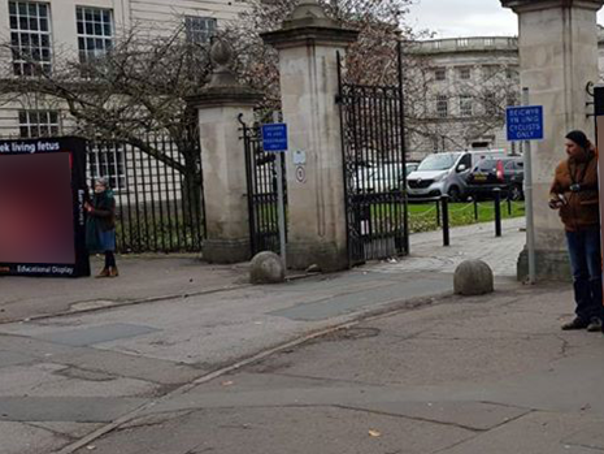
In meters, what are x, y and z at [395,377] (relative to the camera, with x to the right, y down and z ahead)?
(0.80, 1.29, 8.77)

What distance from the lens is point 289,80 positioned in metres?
17.0

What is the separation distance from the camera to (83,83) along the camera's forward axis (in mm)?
25152

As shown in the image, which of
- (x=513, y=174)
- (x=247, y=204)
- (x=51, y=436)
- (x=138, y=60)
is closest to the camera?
(x=51, y=436)

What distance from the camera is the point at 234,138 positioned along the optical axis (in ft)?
62.9

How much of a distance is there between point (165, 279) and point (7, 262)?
320cm

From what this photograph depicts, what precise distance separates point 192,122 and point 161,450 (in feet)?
53.2

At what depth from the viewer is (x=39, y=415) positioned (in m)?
8.71

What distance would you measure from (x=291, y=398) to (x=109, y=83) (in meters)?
17.2

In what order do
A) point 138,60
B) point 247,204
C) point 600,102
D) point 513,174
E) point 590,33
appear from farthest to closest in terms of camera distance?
point 513,174 > point 138,60 > point 247,204 > point 590,33 > point 600,102

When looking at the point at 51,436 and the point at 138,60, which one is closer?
the point at 51,436

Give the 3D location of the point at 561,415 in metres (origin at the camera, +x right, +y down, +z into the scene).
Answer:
(1.80, 1.32, 7.02)

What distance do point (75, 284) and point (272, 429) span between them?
1070 centimetres

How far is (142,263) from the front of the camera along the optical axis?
20.4 metres

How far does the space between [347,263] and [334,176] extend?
149cm

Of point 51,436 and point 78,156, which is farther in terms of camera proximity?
point 78,156

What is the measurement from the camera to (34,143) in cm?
1832

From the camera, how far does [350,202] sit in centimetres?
1738

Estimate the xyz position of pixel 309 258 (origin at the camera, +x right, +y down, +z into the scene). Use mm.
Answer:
(136, 515, 17087)

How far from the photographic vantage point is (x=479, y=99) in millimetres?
77068

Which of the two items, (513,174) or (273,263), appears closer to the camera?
(273,263)

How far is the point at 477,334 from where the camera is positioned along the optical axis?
33.8 feet

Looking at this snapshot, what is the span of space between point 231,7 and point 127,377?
4234cm
